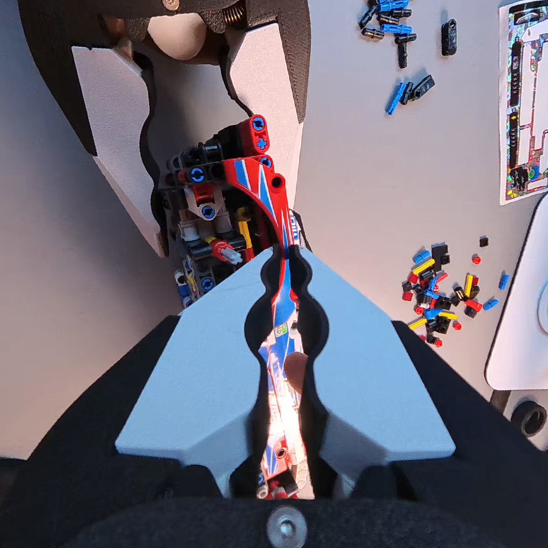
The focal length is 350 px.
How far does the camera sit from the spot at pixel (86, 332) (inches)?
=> From the lens, the spot at pixel (86, 332) is about 10.0 in away.
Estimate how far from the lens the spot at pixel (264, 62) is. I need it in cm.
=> Along the camera's viewing axis, the spot at pixel (264, 62) is 14.9 cm out.
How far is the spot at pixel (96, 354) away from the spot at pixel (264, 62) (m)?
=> The vector from the spot at pixel (96, 354) to the spot at pixel (264, 62) has a length of 0.222 m.
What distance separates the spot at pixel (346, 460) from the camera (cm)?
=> The distance between the lens and the spot at pixel (346, 460) is 6.9 cm.
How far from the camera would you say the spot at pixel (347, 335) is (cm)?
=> The z-distance from the camera to the spot at pixel (347, 335) is 8.8 cm.
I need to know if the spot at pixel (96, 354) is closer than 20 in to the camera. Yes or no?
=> Yes.
